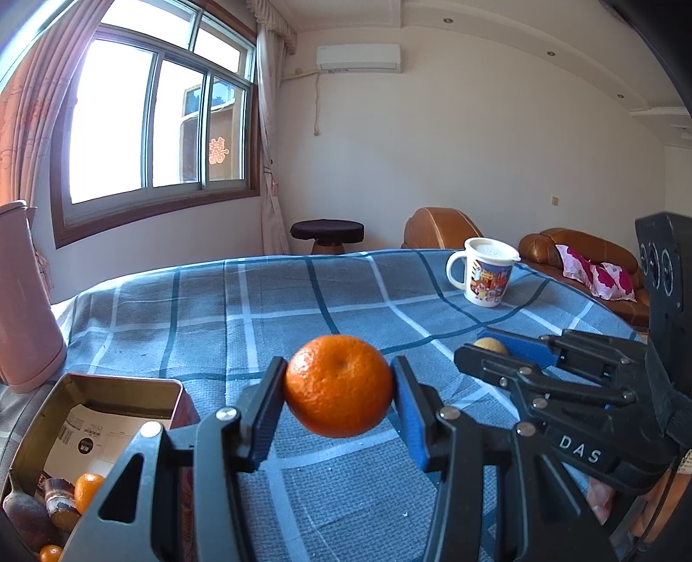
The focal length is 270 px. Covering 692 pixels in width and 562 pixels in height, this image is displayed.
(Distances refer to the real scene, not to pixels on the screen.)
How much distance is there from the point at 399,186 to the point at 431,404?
8.074ft

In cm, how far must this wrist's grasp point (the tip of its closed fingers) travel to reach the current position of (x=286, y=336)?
18.5

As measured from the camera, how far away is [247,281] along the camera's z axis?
0.368 m

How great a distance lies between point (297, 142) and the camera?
222.6 cm

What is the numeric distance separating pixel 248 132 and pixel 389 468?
2.426 metres

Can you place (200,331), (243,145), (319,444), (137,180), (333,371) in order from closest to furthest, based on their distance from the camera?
(333,371), (319,444), (200,331), (137,180), (243,145)

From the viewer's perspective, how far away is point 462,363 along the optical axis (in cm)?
14.0

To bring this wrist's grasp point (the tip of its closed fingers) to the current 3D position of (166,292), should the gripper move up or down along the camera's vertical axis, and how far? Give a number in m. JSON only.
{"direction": "up", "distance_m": 0.041}

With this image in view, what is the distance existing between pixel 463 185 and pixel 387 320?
7.671 feet

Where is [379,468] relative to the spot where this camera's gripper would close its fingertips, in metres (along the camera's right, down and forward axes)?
(0.029, 0.088, 0.027)

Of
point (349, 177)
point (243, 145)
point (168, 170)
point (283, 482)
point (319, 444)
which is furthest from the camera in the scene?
point (349, 177)

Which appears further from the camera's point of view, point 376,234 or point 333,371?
point 376,234

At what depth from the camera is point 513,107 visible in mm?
1680

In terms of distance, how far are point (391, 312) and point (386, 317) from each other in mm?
16

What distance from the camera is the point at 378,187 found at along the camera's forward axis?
2.284 meters

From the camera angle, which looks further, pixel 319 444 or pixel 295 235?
pixel 295 235

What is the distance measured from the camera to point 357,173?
226.5cm

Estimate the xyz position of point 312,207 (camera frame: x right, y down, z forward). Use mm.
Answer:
(-251, -854, 2456)

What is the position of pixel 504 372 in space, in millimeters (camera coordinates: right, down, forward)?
(86, 39, 112)

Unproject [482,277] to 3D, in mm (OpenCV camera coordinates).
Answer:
(232, -30, 383)

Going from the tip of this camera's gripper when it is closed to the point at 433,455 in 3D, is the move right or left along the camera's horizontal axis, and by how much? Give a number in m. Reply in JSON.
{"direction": "right", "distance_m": 0.028}

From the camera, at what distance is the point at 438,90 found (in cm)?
178.8

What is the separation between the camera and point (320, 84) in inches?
76.86

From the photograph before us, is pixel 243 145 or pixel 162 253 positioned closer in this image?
pixel 162 253

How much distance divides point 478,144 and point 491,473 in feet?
8.740

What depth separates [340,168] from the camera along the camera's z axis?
7.453ft

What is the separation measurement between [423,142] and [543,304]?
224.1cm
